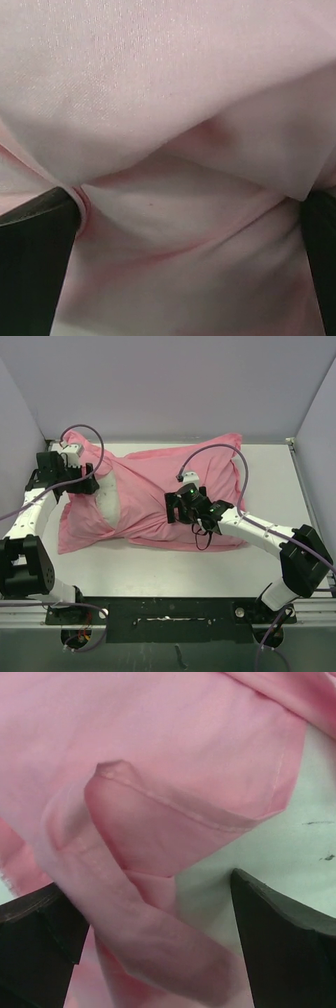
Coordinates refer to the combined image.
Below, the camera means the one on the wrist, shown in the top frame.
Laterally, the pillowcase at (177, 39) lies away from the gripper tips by 2 millimeters to the left.
